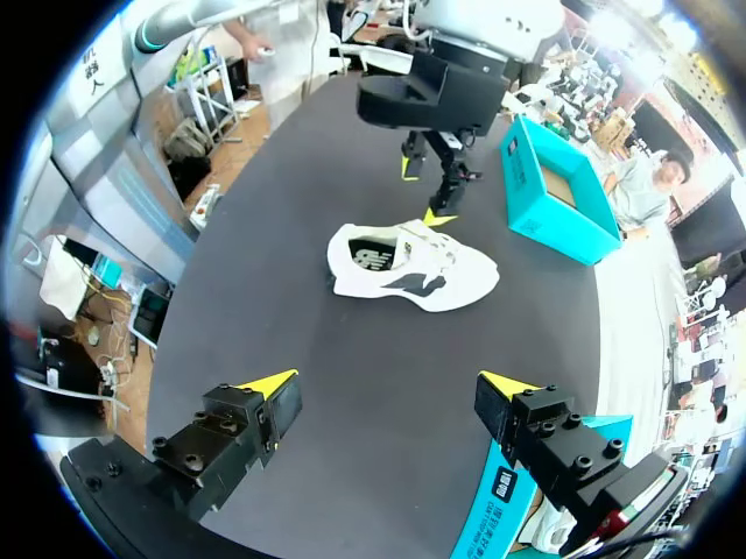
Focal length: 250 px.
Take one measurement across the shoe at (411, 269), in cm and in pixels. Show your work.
Actual size ≈ 12.1 cm
Edge pixels: (406, 298), (421, 221)
Size in pixels = √((421 - 406)² + (298 - 221)²) = 78 px
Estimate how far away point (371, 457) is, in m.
0.32
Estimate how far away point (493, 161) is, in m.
0.60
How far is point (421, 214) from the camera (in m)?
0.48
